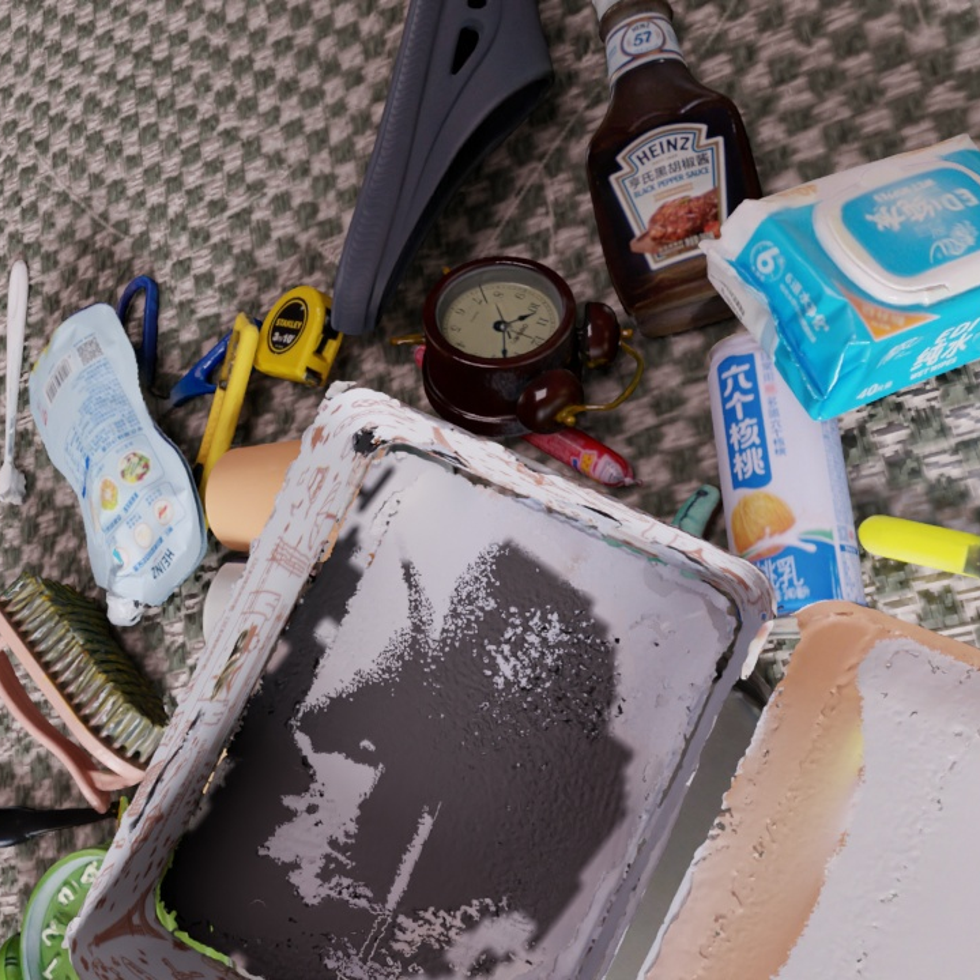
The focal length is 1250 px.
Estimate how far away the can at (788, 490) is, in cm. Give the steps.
Opposite edges: (741, 330), (790, 614)
True span ~ 12.9 cm
Span in pixels = sqrt((790 - 741)**2 + (614 - 330)**2) = 288 px
Distance from the camera = focal length * true span / span in pixels = 1250 * 12.9 / 288 = 56.0 cm
